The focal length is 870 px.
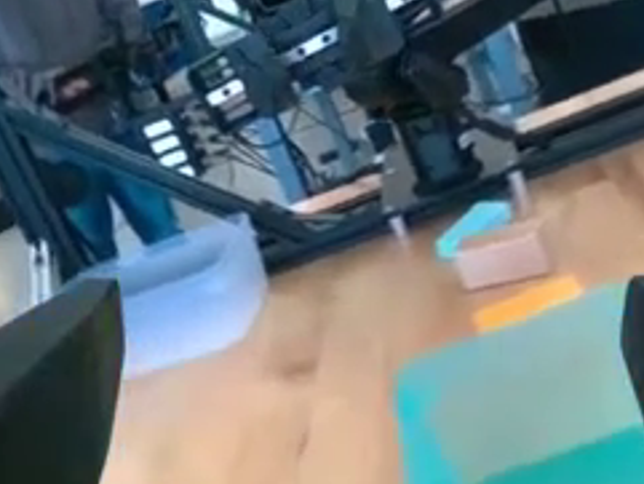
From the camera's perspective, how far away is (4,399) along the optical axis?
7.6 cm

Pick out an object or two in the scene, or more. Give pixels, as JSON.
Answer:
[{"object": "person", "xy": [25, 4]}]

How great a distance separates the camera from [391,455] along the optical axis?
0.469 meters

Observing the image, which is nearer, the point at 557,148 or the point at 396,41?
the point at 396,41

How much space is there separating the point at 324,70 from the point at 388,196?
0.182 m

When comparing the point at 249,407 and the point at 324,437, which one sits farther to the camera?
the point at 249,407

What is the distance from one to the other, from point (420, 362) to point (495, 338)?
3.6 cm

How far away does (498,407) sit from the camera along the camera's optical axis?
416mm

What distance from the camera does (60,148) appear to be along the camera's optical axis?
78.8 centimetres

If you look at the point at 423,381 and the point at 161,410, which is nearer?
the point at 423,381

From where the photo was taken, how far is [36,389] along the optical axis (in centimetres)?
8.1

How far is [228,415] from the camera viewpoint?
22.98 inches

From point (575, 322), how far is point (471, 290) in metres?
0.203

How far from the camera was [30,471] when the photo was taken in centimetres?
8.0

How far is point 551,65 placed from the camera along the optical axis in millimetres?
3021

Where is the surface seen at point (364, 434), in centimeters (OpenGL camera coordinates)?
(2.4, -10.7, -49.8)

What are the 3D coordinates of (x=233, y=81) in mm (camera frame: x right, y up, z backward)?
(-66, 120, -636)

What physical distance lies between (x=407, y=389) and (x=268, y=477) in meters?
0.131
